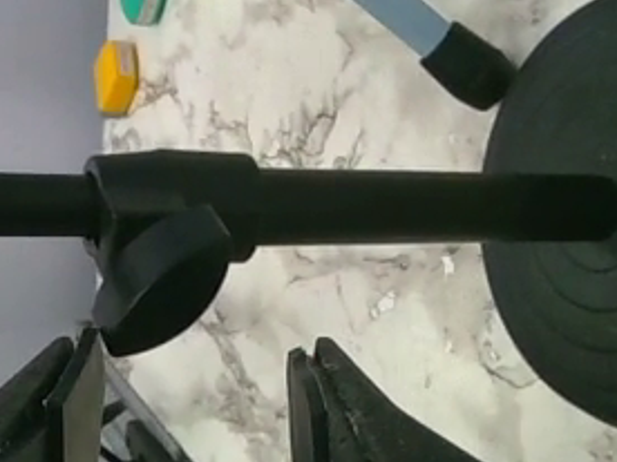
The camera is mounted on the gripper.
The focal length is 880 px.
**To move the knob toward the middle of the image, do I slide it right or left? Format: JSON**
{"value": "right"}

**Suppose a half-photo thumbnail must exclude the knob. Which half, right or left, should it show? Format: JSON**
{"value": "right"}

